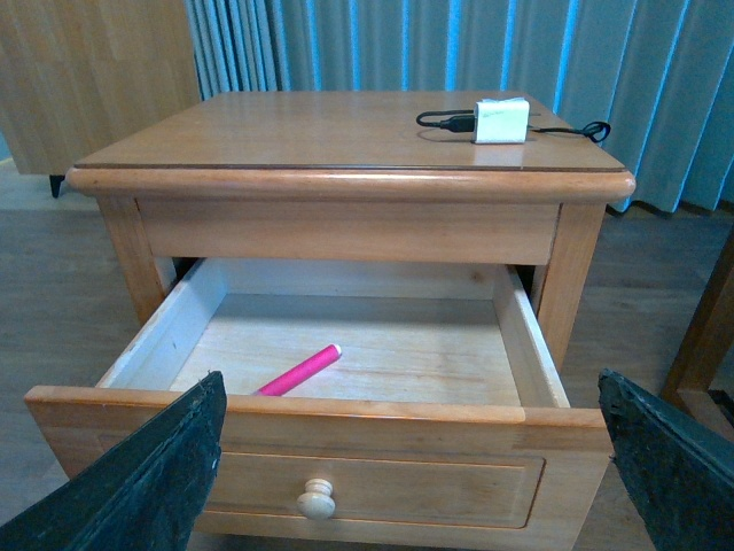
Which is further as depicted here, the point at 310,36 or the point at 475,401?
the point at 310,36

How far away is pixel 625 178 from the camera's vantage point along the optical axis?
0.366 m

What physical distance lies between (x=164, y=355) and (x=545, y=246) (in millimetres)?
357

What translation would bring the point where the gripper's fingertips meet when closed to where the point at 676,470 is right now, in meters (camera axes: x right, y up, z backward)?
(0.045, -0.010, 0.023)

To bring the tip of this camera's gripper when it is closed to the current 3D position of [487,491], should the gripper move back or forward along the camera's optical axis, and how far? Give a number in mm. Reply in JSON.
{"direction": "forward", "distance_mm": 196}

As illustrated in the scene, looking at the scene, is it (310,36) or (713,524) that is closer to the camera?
(713,524)

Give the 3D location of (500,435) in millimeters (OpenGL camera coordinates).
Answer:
(78, -91, -268)

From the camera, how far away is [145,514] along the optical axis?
0.230 feet

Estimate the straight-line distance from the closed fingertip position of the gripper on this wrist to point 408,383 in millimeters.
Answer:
344

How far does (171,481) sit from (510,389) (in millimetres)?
390

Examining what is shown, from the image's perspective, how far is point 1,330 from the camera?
1.015 m

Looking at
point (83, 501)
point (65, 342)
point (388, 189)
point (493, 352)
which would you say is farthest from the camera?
point (65, 342)

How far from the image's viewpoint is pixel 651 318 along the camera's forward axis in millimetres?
1014

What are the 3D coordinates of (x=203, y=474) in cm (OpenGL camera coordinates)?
(-3.2, -3.8, -8.9)

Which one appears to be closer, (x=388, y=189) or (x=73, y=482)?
(x=73, y=482)

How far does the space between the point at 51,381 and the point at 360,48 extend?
3.978 ft

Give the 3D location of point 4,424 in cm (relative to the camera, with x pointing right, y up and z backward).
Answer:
(-63.3, -24.9, -78.7)

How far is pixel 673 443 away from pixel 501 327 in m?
0.422

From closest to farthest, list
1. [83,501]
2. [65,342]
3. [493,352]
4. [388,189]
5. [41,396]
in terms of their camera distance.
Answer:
[83,501], [41,396], [388,189], [493,352], [65,342]

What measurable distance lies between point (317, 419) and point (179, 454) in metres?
0.200

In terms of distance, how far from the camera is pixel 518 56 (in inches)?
54.17

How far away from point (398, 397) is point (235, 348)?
0.183m

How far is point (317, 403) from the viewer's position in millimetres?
277

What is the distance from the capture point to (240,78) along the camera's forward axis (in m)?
1.438

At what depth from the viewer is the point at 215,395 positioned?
0.094 metres

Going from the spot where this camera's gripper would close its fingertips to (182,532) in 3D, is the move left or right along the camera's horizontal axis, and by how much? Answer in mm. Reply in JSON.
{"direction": "left", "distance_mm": 41}

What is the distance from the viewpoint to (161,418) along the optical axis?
82mm
